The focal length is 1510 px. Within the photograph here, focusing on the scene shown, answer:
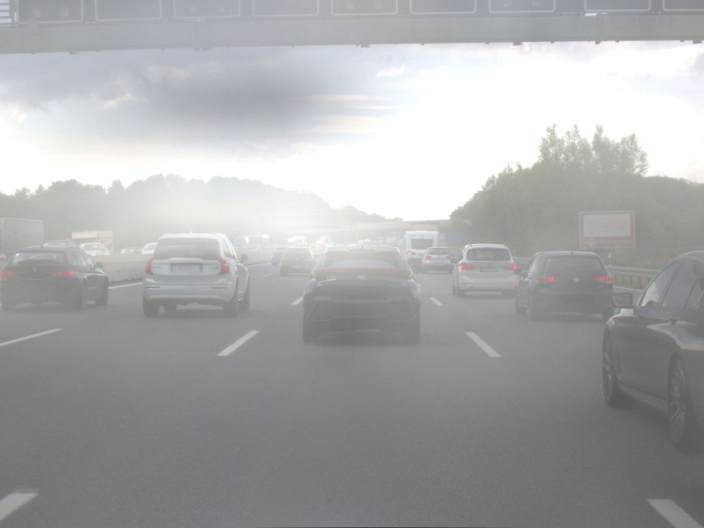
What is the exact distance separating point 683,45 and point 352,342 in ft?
49.6

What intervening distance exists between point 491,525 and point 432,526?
0.34 meters

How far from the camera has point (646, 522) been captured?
8.63m

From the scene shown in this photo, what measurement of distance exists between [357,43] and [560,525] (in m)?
25.7

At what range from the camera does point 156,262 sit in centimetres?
2958

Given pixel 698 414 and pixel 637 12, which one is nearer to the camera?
pixel 698 414

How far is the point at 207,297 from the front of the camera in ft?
96.7

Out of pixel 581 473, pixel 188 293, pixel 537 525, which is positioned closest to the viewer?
pixel 537 525

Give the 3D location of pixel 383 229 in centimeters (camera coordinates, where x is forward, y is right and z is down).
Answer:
(2161, 45, -50)

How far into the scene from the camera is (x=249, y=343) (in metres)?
24.0

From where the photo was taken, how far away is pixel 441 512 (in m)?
8.87

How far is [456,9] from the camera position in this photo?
110ft

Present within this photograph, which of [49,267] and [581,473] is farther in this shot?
[49,267]

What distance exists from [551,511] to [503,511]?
38cm

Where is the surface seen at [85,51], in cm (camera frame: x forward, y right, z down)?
(3351, -591, -469)

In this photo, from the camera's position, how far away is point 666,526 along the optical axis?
8.57 m

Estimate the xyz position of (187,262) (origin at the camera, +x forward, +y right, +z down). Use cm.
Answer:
(2948, -321, -2)

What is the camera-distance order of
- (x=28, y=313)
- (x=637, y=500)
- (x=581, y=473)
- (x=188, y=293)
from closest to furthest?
(x=637, y=500) < (x=581, y=473) < (x=188, y=293) < (x=28, y=313)

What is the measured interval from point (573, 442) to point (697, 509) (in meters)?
3.01

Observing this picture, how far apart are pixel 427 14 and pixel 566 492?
80.6 feet

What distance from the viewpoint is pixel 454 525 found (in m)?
8.60

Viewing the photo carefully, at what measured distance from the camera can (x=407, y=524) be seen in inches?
331

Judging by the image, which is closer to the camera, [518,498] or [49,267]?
[518,498]
